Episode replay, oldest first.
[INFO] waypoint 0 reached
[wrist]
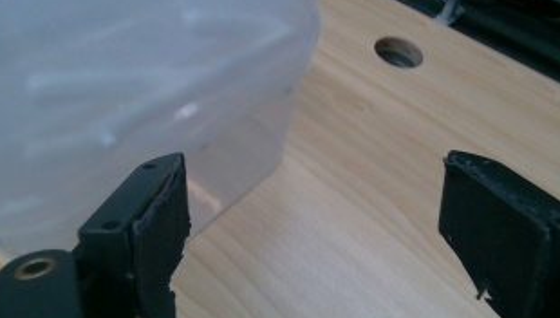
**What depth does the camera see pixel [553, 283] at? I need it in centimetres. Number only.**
6.7

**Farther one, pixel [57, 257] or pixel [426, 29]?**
pixel [426, 29]

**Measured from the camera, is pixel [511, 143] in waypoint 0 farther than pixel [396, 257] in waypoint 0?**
yes

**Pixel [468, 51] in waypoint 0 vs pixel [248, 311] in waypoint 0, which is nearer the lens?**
pixel [248, 311] in waypoint 0

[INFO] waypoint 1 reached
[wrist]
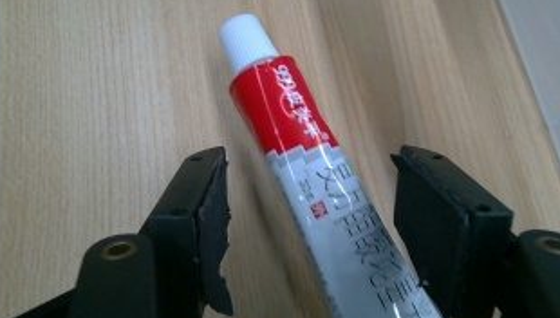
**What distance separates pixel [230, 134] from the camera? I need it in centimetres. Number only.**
12.3

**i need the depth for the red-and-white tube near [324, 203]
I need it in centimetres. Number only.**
10.0

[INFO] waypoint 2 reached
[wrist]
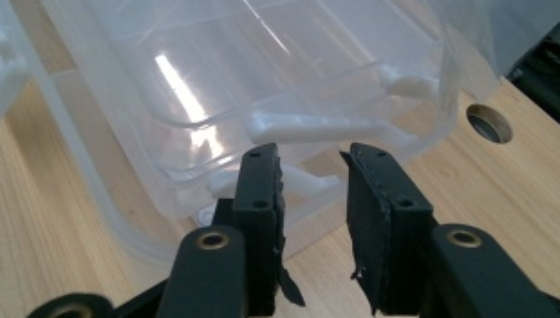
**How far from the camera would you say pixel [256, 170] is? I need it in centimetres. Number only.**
9.2

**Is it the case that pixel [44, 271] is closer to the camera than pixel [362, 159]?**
no

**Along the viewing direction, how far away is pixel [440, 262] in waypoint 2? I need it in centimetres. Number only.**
6.7

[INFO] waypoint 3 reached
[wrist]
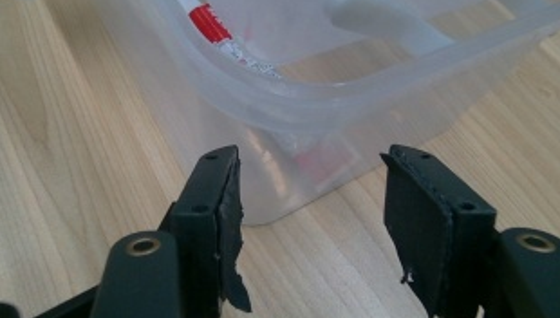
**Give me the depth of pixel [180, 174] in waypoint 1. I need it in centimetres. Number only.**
8.4

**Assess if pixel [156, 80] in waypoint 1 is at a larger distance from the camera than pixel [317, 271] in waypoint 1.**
yes

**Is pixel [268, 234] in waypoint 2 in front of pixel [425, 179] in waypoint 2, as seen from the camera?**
yes

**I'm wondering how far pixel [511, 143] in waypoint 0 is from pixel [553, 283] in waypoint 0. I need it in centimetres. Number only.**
30.1

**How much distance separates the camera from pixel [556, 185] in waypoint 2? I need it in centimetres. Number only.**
35.0

